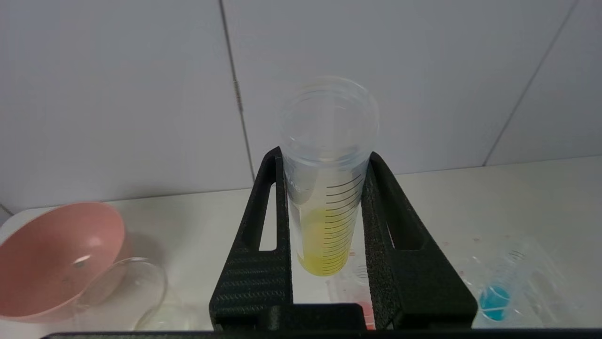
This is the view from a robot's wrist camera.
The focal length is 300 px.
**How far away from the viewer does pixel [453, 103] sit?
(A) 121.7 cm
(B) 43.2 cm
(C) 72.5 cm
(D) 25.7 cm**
B

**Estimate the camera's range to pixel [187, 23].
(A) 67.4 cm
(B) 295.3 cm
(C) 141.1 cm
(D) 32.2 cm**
D

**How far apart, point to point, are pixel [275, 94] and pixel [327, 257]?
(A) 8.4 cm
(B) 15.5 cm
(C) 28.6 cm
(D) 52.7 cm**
C

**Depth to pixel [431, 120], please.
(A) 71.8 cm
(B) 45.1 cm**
B

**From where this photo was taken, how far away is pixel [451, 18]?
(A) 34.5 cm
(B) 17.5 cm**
A

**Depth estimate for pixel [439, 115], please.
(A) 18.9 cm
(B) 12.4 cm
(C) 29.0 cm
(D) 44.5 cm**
D

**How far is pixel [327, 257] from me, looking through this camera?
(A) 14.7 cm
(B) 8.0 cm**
A

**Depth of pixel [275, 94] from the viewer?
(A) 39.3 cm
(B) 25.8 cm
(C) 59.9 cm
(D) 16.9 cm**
A

